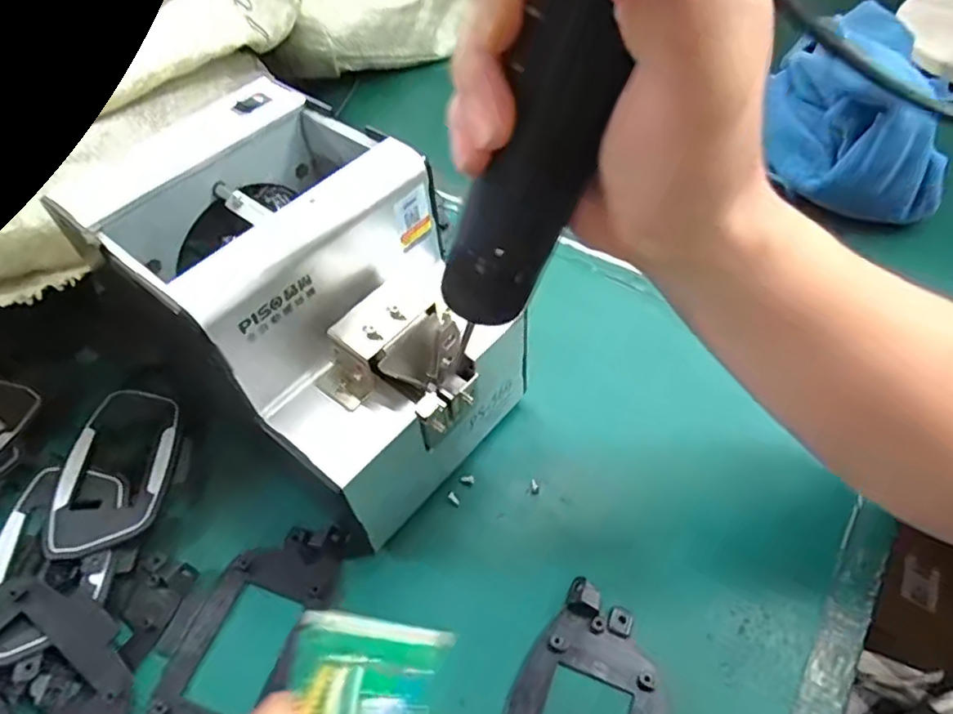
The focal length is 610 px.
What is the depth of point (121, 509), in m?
0.331
